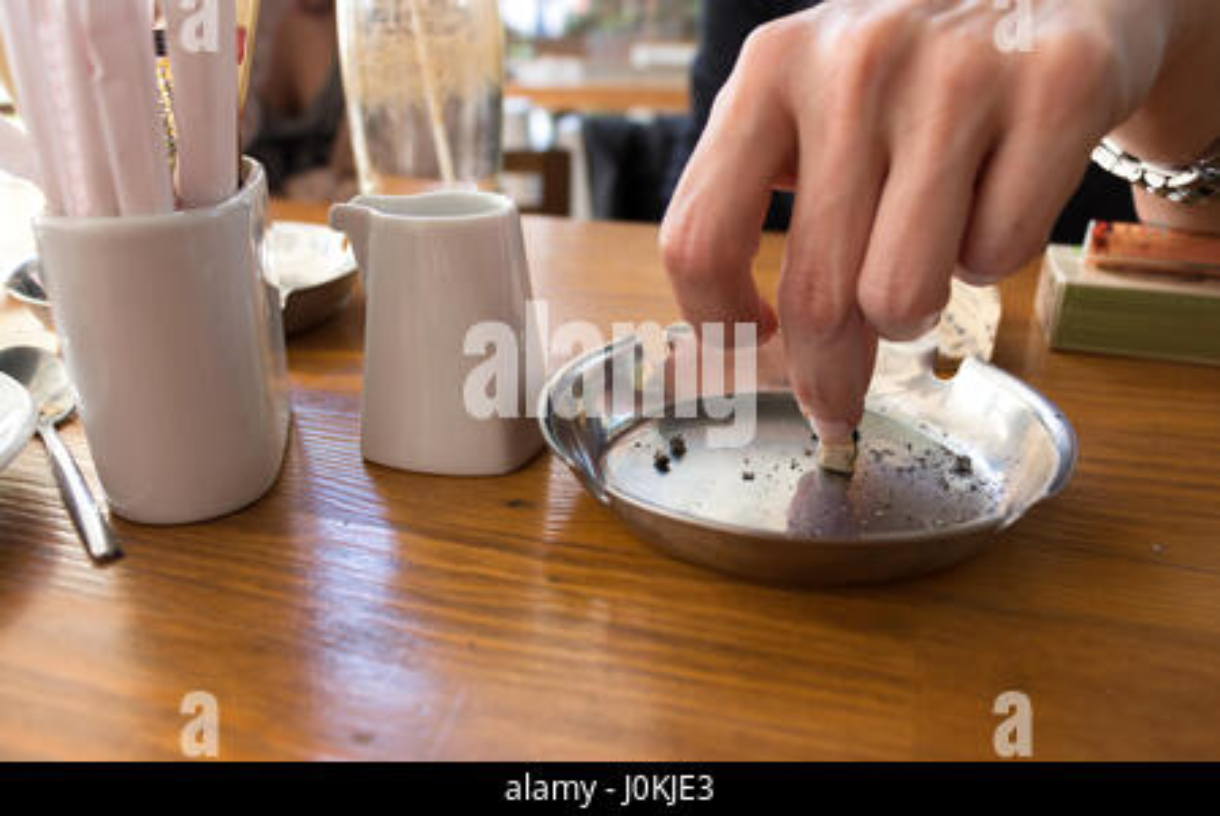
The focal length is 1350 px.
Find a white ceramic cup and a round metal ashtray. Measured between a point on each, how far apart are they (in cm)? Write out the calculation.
White ceramic cup: pixel (174, 353), depth ≈ 31.0 cm
Round metal ashtray: pixel (779, 481), depth ≈ 34.0 cm
Difference in the image plane ≈ 14.6 cm
Depth difference = 34.0 - 31.0 = 3.0 cm
Distance = √(difference in the image plane² + depth difference²) = √(14.6² + 3.0²) = 14.9 cm
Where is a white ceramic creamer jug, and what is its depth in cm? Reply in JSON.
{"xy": [443, 332], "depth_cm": 33.9}
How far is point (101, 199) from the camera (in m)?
0.30
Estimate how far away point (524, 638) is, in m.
0.29
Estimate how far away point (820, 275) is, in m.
0.30
